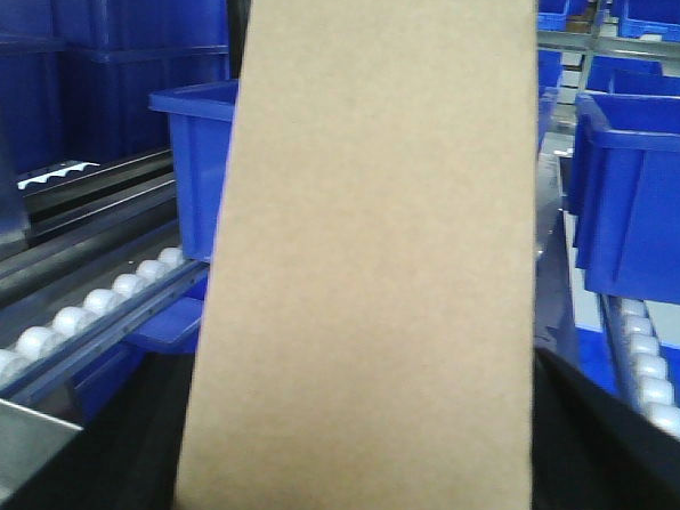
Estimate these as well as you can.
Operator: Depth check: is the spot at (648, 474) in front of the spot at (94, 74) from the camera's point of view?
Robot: yes
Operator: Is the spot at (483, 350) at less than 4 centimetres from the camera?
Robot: no
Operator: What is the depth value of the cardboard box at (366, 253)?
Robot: It's about 9 centimetres away.
